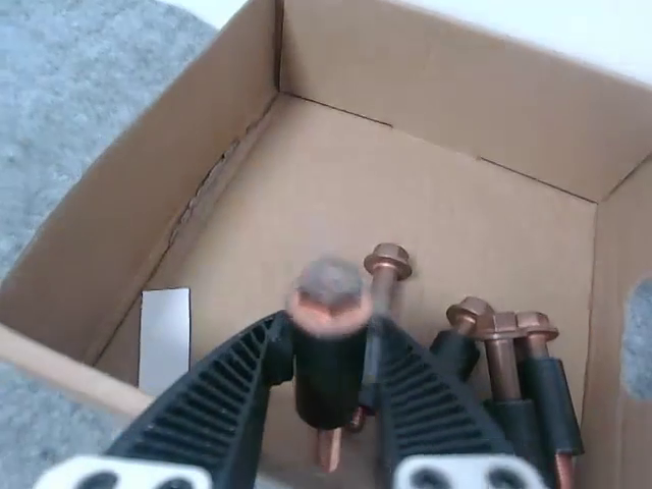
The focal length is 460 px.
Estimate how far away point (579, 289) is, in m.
0.210
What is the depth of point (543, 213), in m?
0.229
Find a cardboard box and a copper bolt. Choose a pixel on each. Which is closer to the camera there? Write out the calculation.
Cardboard box: pixel (347, 126), depth ≈ 23.8 cm
Copper bolt: pixel (496, 330), depth ≈ 17.0 cm
Compare the depths: 17.0 < 23.8
Closer: copper bolt
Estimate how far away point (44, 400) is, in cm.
15.8
